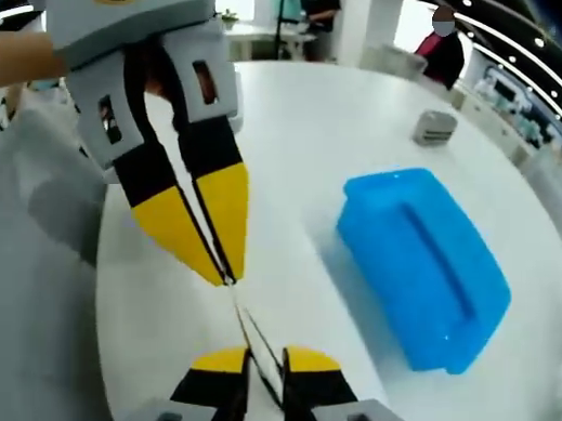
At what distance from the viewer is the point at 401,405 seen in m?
0.11

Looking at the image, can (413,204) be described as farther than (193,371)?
Yes

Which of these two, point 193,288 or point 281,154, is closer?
point 193,288

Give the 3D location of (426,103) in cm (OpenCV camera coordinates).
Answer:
(49.9, -37.9, 61.0)

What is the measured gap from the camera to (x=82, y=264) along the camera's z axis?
6.45 inches

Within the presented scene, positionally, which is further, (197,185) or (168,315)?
(168,315)

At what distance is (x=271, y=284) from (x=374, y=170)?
0.21m

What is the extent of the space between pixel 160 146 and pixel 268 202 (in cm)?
15.0

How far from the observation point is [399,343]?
0.15 metres

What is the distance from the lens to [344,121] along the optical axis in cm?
37.1

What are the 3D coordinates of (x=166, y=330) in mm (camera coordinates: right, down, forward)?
(-84, 87, 136)

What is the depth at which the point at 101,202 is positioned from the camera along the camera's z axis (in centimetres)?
21.5

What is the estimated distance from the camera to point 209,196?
8.7 cm

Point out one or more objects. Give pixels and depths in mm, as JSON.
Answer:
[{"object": "tweezers", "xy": [249, 338], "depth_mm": 143}, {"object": "blue container", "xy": [423, 268], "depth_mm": 192}, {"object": "white table", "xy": [293, 142], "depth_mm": 305}]

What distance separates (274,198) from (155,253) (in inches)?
4.98

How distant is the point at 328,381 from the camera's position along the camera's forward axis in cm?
6.6

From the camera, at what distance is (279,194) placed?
0.24 m

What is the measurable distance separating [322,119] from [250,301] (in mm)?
315
